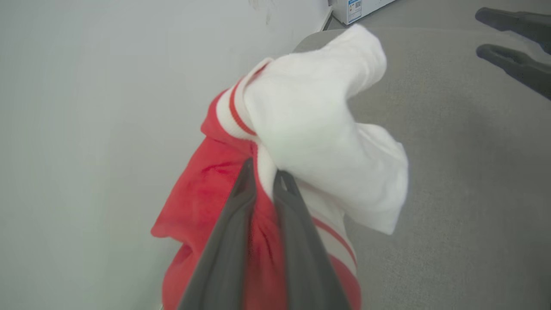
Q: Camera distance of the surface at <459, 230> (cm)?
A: 29.5 centimeters
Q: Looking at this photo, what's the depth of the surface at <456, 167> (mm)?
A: 336 millimeters
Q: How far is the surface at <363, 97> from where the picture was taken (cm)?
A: 44.9 centimeters
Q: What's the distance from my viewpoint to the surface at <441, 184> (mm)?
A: 328 millimeters
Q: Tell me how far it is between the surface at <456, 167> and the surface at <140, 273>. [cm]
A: 73.4 centimeters
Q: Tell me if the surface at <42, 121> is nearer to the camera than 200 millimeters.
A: nope
